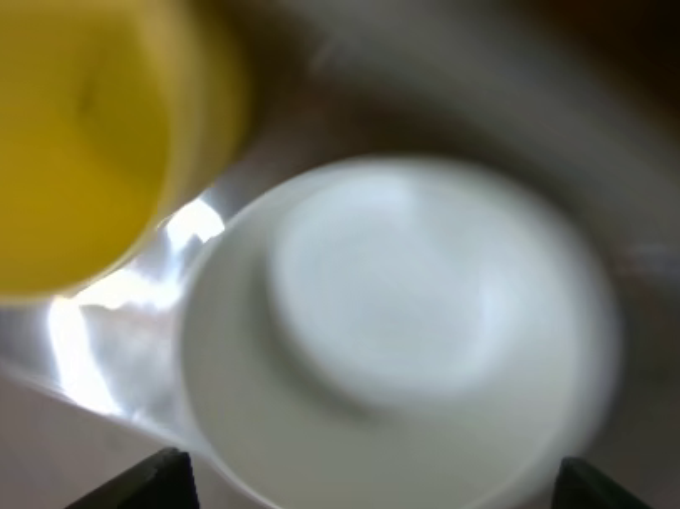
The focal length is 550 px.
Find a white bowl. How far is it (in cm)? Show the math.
Location: (397, 335)
Edge pixels: (178, 346), (618, 346)
Size in pixels = 618 - 178 = 440 px
Real size: about 16.7 cm
Distance = focal length * real size / size in pixels = 550 * 16.7 / 440 = 20.9 cm
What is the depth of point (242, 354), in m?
0.205
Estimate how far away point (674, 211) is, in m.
0.188
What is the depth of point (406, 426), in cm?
21.9
